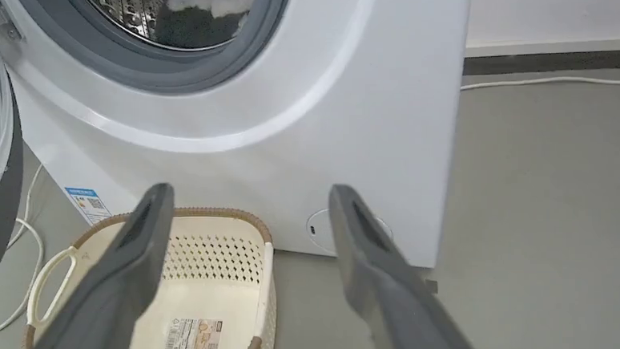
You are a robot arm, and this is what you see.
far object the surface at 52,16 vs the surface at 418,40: The surface at 52,16.
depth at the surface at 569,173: 70 cm.
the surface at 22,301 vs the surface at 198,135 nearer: The surface at 198,135.
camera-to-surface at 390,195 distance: 49 cm.
